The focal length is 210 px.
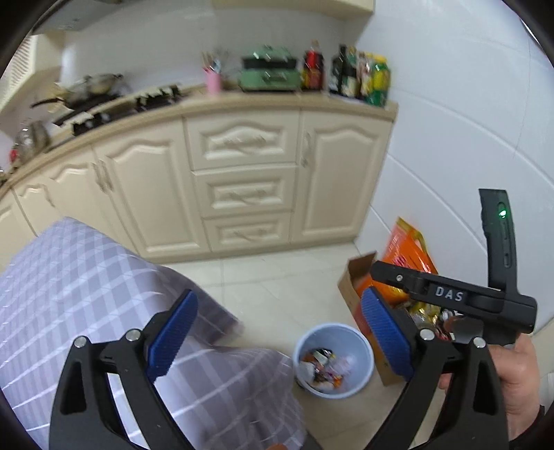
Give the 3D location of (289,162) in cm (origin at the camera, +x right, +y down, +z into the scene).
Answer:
(4.3, -26.5, 78.7)

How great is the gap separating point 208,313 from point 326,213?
0.793m

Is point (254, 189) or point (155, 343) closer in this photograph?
point (155, 343)

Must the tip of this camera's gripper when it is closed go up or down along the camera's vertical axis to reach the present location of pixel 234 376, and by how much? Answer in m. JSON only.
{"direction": "down", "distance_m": 0.105}

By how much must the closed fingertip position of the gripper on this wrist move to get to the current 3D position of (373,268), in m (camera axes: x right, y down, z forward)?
(0.087, -0.001, 0.048)

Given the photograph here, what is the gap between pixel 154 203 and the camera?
78.1cm

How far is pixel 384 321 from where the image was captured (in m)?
0.085

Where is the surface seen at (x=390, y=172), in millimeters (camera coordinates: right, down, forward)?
(492, -257, 819)

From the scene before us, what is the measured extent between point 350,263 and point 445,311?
1.541 feet

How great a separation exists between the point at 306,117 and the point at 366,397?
111.3 cm

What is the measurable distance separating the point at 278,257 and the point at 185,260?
1.664 ft

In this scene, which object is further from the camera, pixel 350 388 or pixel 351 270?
pixel 351 270

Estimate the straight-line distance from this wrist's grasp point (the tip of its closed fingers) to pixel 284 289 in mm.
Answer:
908

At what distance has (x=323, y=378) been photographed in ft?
2.143

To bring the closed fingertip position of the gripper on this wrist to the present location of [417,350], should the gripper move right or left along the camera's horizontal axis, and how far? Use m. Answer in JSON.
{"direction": "right", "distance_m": 0.056}

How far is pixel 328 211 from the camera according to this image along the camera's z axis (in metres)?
1.005

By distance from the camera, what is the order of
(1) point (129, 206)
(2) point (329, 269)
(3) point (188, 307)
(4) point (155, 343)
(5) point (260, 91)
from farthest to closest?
(2) point (329, 269) → (1) point (129, 206) → (5) point (260, 91) → (3) point (188, 307) → (4) point (155, 343)

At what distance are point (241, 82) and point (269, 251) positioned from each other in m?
0.835

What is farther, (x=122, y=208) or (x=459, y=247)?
(x=122, y=208)

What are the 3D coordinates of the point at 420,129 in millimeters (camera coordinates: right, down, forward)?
(520, -375, 590)

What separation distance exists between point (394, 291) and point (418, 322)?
201mm

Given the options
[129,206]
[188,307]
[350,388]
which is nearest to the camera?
[188,307]

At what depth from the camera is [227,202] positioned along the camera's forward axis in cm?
86.1

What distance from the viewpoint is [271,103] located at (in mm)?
622

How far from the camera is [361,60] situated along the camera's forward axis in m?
0.652

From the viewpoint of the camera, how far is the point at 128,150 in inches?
23.63

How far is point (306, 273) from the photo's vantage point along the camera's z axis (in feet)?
3.542
